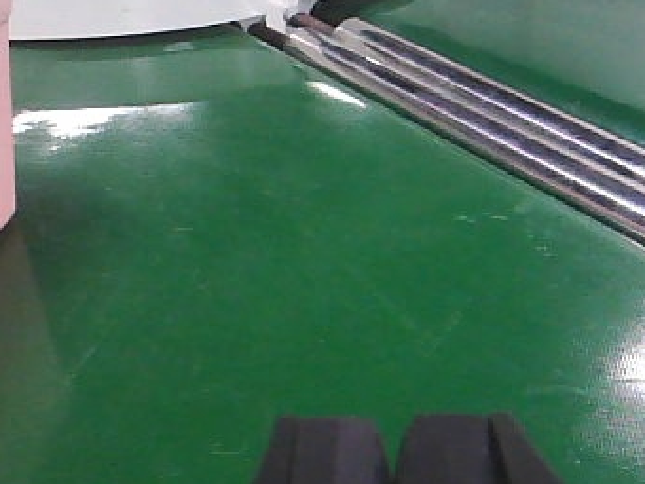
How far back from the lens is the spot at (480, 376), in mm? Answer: 335 millimeters.
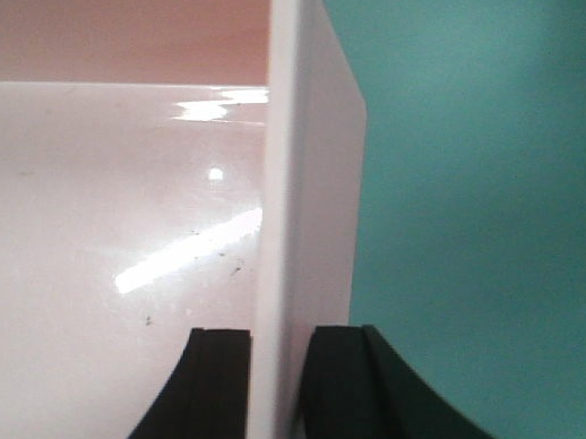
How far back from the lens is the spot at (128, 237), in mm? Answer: 194 millimeters.
